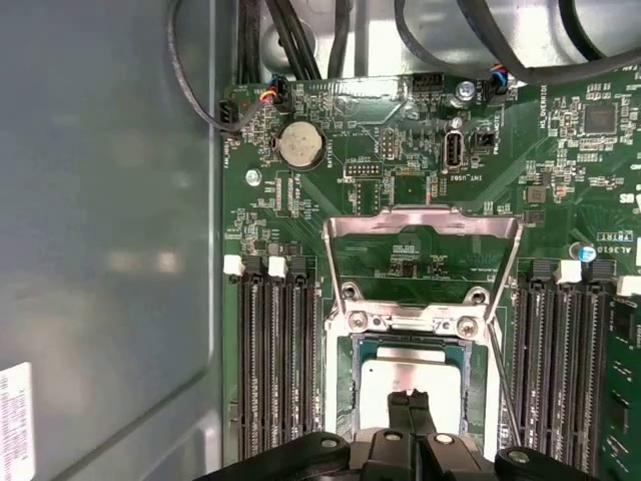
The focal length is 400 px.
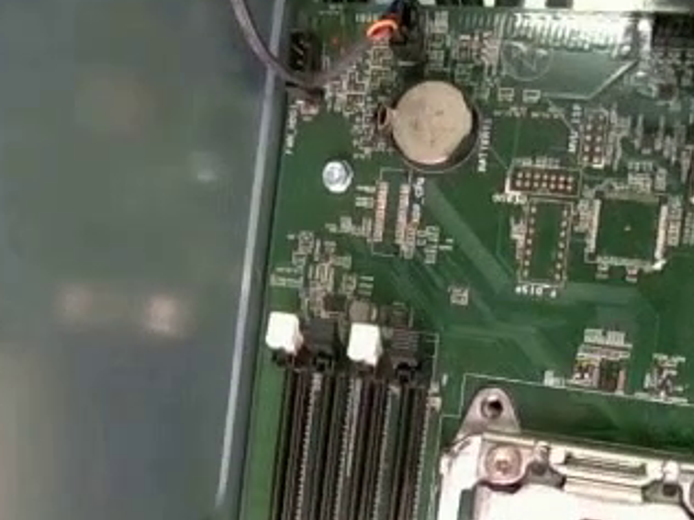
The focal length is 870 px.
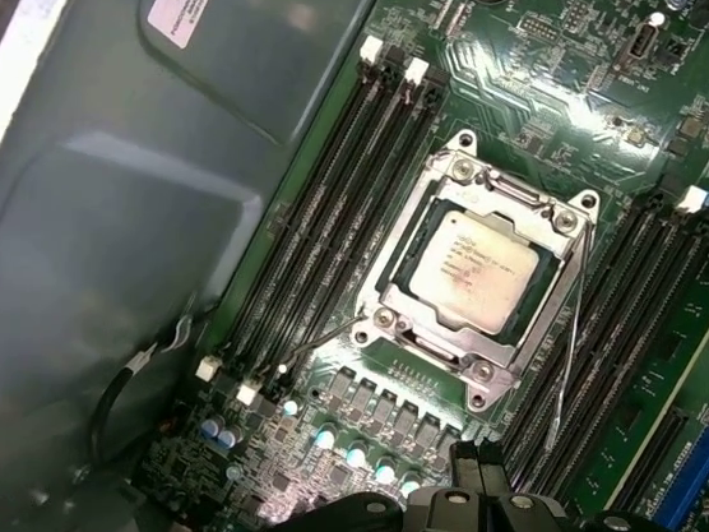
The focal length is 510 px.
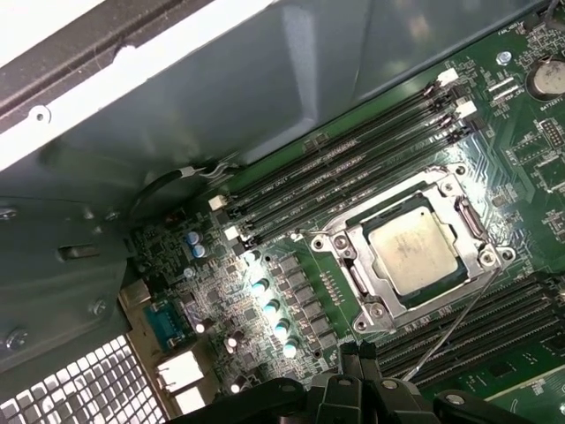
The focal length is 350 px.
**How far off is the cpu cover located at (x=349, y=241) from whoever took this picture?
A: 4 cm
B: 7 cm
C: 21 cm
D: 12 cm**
C

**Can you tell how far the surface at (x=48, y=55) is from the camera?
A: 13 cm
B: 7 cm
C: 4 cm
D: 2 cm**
B

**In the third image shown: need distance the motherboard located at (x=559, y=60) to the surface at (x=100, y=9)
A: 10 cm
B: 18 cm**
B

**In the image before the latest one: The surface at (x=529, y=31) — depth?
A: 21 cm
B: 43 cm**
A

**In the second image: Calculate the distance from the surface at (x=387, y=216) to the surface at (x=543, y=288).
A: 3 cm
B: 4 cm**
B

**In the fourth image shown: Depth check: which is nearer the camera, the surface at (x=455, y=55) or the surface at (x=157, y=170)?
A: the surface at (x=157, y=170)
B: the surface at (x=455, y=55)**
A

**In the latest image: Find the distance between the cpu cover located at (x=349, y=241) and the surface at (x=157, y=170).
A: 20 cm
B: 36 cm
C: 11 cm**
C

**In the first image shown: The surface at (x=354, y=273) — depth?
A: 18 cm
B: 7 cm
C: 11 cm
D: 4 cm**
A

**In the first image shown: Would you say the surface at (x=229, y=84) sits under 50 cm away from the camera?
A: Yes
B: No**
A

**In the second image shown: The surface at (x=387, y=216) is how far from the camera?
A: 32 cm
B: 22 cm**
B

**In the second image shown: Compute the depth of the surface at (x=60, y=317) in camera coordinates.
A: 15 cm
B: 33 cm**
A

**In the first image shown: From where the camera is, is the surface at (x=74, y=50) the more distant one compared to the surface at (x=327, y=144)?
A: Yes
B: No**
B

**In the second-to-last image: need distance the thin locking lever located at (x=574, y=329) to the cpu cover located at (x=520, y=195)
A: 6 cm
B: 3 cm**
A

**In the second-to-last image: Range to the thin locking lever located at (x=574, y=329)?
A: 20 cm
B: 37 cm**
A

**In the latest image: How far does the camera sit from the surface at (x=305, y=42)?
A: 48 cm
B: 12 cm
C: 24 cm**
B

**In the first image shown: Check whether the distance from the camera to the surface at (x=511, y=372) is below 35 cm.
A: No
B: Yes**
B

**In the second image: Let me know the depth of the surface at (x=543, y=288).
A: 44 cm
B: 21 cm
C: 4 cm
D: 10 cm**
B

